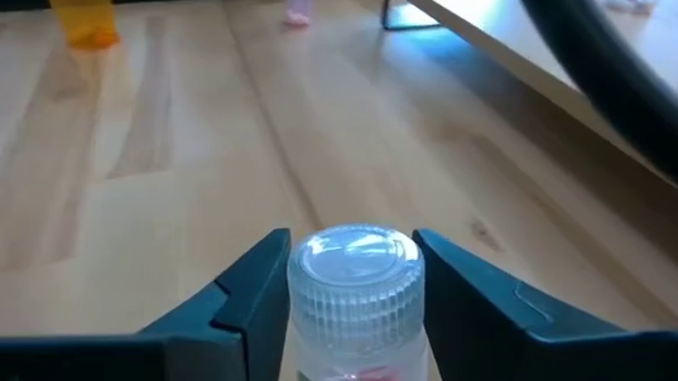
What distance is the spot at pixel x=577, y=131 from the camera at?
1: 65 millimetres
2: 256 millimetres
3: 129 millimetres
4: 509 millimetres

2: 256 millimetres

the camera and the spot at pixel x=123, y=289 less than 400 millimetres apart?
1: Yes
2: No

1: Yes

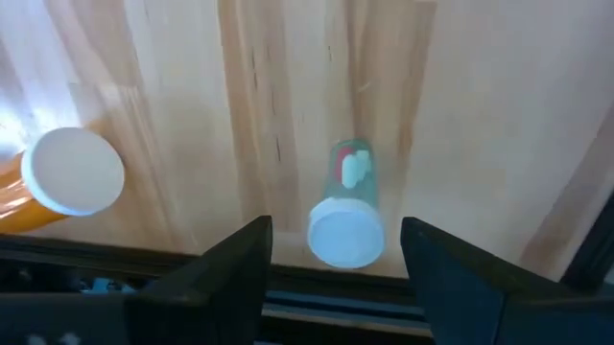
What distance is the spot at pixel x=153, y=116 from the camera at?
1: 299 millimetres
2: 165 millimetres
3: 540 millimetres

2: 165 millimetres

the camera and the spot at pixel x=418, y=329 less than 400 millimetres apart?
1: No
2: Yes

2: Yes

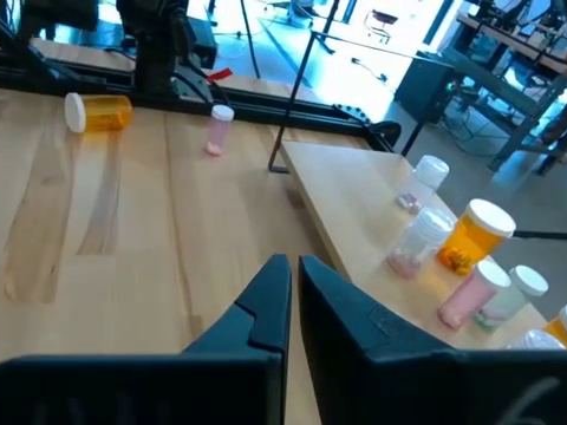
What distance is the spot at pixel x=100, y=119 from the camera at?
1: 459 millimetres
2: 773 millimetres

1: 459 millimetres

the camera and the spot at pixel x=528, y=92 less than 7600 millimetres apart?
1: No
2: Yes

2: Yes

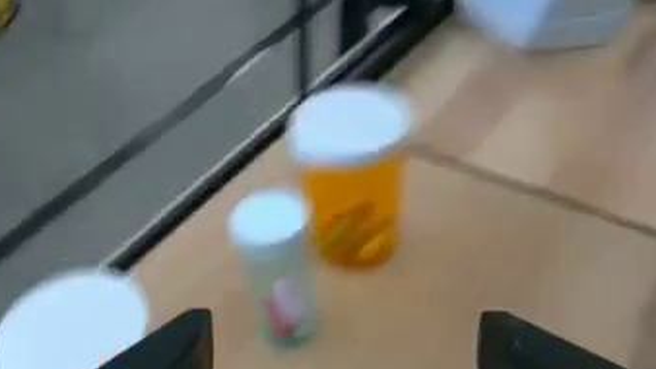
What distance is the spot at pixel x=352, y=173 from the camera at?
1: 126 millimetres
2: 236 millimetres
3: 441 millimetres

2: 236 millimetres

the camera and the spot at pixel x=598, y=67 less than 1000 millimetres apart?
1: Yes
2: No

1: Yes

